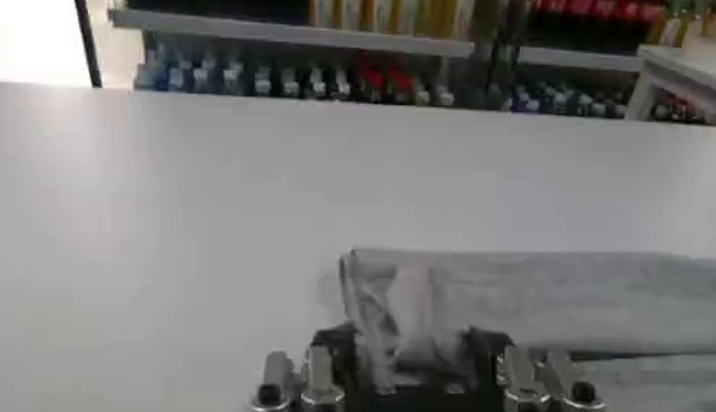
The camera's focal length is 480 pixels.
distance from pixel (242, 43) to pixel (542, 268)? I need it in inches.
~52 inches

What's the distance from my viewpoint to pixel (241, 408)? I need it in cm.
~19 centimeters

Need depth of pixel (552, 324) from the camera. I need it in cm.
~24 centimeters

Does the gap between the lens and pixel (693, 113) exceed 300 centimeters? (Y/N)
N

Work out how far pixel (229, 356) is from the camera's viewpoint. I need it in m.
~0.22 meters

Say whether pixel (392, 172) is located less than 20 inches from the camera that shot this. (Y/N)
Y

